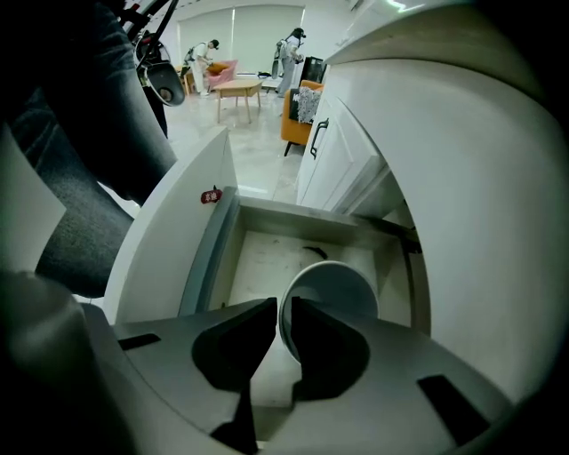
Of the two, point (262, 119) and the open white drawer @ (259, 253), the one nearest the camera is the open white drawer @ (259, 253).
From the lens, the round white cup @ (337, 283) is about 11.7 cm away.
The estimated distance from point (262, 119) to the open white drawer @ (259, 253) is 202.5 cm.
